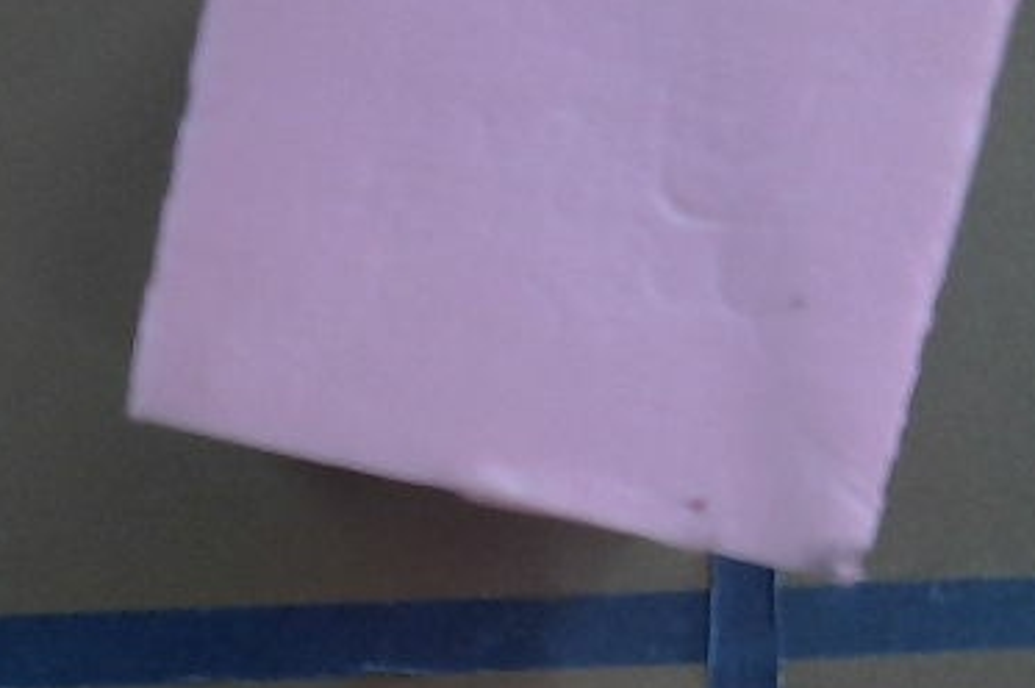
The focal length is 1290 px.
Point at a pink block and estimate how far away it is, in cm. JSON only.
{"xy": [581, 187], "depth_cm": 10.1}
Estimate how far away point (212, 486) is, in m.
0.160
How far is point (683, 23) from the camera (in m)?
0.100
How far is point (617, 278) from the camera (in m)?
0.102
